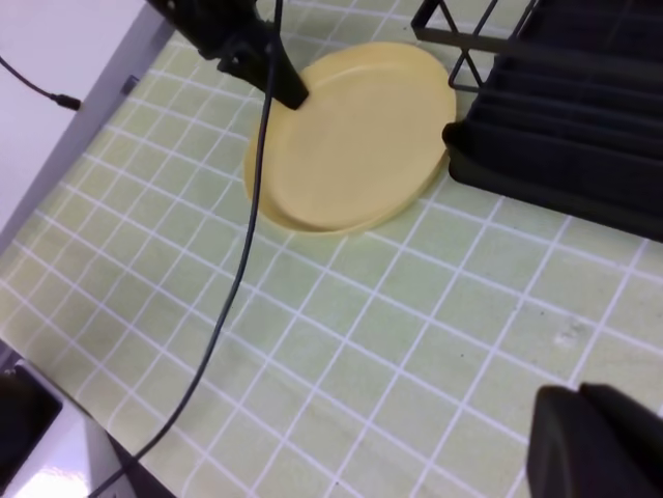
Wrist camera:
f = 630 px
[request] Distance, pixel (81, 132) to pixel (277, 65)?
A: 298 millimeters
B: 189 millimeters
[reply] A
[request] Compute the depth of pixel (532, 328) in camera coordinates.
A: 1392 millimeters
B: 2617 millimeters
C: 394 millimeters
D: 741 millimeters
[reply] C
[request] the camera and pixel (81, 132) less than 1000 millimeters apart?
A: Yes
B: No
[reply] A
